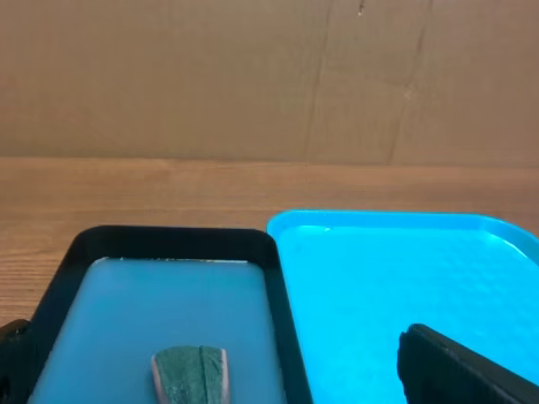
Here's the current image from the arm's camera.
Prompt: How far must the end effector move forward until its tips are level with the turquoise tray at <454, 272>?
A: 13.6 cm B: 43.7 cm C: 24.4 cm
Response: C

Prompt: sideways offset the turquoise tray at <454, 272> vs gripper
A: right: 24.2 cm B: left: 24.2 cm
Response: A

